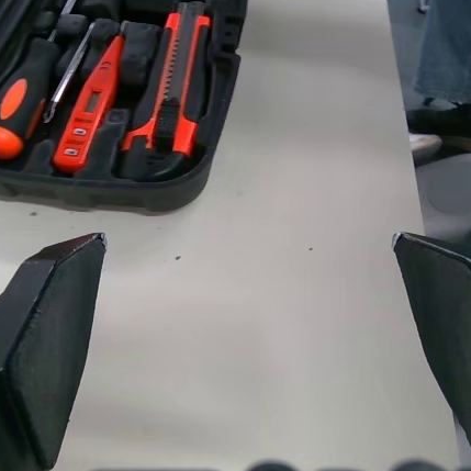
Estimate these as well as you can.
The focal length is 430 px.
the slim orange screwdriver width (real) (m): 0.018
